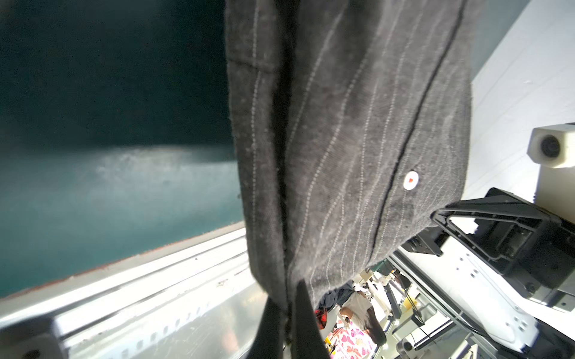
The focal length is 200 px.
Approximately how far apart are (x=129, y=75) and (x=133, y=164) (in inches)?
1.50

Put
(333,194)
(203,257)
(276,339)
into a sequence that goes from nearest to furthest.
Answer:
1. (276,339)
2. (333,194)
3. (203,257)

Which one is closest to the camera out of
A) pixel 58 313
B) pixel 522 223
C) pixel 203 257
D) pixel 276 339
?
pixel 276 339

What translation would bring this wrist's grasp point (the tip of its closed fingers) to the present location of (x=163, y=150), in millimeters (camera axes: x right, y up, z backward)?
(-60, 63, -6)

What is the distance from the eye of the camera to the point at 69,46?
6.3 cm

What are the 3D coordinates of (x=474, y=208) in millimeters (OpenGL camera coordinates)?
(211, -34, -224)

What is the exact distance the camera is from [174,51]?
3.17 inches

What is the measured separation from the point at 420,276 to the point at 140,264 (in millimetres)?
634

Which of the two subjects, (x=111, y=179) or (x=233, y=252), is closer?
(x=111, y=179)

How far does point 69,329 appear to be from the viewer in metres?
0.116

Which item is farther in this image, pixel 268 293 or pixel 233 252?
pixel 233 252

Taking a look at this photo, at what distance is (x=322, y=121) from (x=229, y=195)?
0.339 feet

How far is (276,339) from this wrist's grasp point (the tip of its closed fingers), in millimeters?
32

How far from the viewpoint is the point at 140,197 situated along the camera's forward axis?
10.7cm

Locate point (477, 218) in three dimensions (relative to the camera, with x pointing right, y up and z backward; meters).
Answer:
(0.214, -0.045, -0.224)

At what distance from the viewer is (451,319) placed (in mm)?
494

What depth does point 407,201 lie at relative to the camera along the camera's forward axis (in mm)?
145

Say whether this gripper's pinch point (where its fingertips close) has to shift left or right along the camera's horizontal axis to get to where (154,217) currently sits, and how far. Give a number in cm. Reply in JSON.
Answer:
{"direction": "left", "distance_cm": 7.7}

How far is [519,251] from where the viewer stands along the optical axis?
0.202 m

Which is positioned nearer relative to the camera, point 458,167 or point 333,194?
point 333,194

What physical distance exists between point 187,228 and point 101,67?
10.0 centimetres

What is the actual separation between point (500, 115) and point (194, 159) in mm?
713

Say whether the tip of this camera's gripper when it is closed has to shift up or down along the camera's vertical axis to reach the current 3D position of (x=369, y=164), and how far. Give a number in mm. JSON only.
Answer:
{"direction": "up", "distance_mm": 56}

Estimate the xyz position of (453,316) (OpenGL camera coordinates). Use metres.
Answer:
(0.411, -0.321, -0.490)

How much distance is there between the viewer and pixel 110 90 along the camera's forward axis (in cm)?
7.5

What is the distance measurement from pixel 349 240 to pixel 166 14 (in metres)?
0.129

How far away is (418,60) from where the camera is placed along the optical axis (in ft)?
0.261
